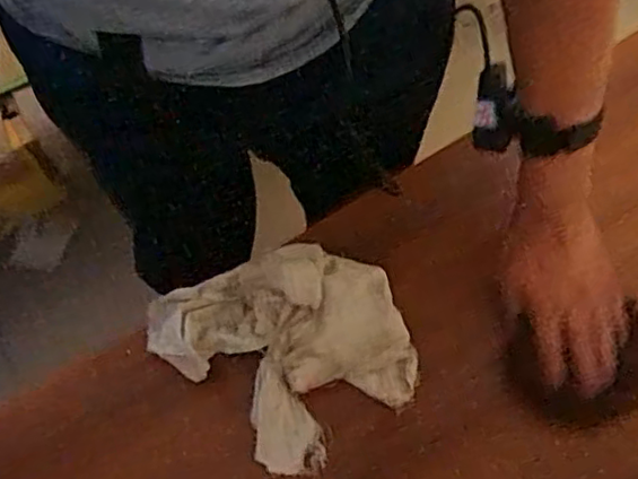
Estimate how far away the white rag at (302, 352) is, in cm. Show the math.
Edge pixels: (160, 359), (381, 267)
Actual size ≈ 21.2 cm
Apparent size = sqrt((381 - 160)^2 + (359 - 267)^2) = 239 px
Focal length ≈ 710 px
Distance from the camera = focal length * actual size / apparent size = 710 * 21.2 / 239 = 63.0 cm
